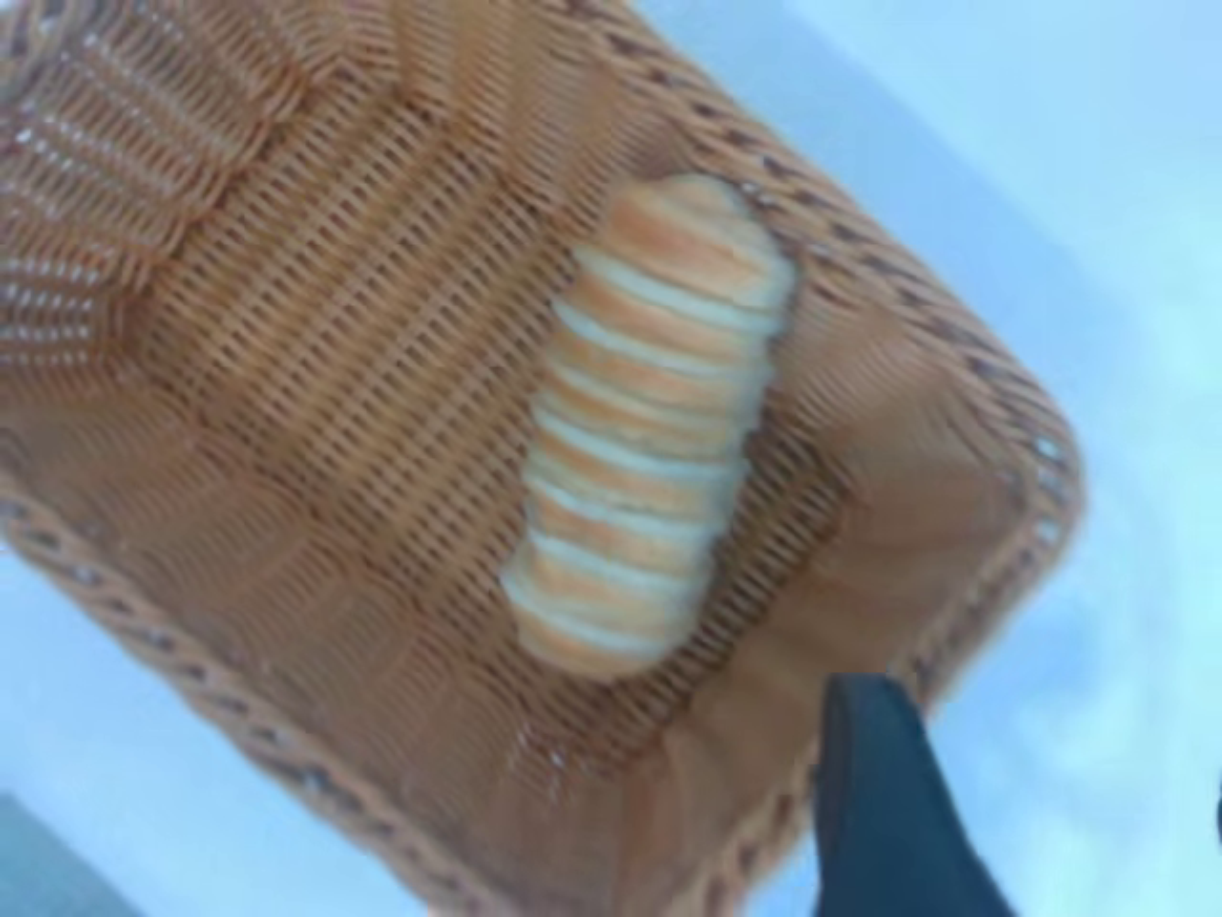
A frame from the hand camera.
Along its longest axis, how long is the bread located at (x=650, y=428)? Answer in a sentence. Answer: The overall length of the bread located at (x=650, y=428) works out to 14.6 cm.
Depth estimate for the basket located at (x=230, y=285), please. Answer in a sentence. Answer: In this image, the depth of the basket located at (x=230, y=285) is roughly 38.2 cm.
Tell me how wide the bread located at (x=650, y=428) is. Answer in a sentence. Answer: To fit around the bread located at (x=650, y=428), the fingers should spread 6.1 cm.
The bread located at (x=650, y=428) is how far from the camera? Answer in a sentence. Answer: The camera is separated from the bread located at (x=650, y=428) by 30.6 cm.
